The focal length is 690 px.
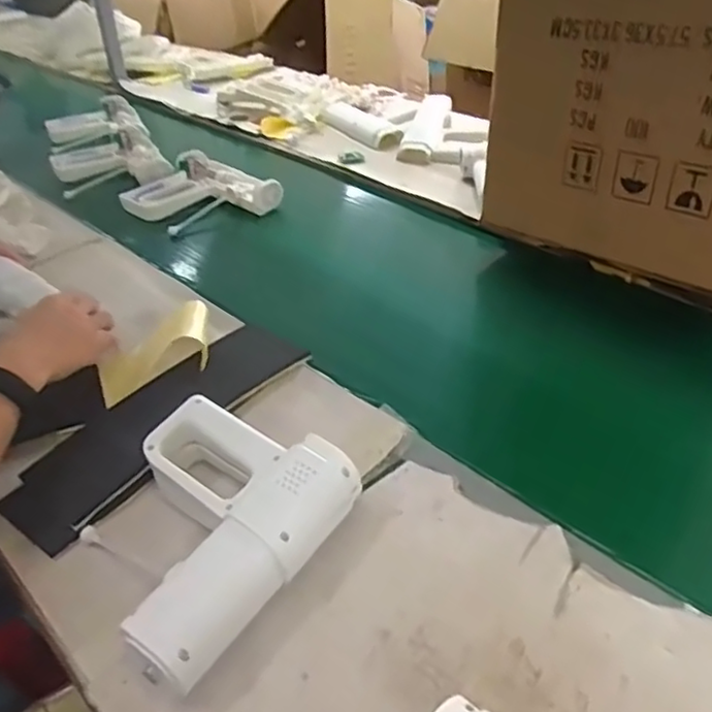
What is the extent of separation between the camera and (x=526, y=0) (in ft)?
2.599

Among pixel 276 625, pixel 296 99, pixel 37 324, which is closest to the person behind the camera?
pixel 276 625

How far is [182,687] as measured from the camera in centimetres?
46.0

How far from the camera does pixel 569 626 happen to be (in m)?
0.491

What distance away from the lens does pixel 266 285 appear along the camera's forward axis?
5.104ft

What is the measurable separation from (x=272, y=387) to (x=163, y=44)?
1689 mm

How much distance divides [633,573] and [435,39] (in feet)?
6.467

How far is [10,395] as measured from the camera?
639 millimetres

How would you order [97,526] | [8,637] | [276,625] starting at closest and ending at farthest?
1. [276,625]
2. [97,526]
3. [8,637]

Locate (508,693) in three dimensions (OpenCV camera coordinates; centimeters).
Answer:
(10.1, 22.4, 45.8)

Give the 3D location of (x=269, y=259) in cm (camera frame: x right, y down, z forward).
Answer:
(-19.4, -21.7, 155.3)

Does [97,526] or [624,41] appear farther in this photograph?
[624,41]

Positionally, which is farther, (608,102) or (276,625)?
(608,102)

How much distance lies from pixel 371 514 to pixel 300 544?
7.6cm

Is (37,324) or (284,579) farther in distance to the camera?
(37,324)

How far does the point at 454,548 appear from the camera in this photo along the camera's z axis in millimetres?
553

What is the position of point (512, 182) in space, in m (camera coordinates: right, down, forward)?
(0.203, -0.226, 0.898)

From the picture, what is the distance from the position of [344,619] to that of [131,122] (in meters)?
1.337

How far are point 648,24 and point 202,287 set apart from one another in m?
1.002

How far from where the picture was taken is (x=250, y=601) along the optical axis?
504 mm

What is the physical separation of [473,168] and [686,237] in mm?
452

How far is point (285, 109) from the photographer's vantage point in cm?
148.7

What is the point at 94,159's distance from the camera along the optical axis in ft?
4.292
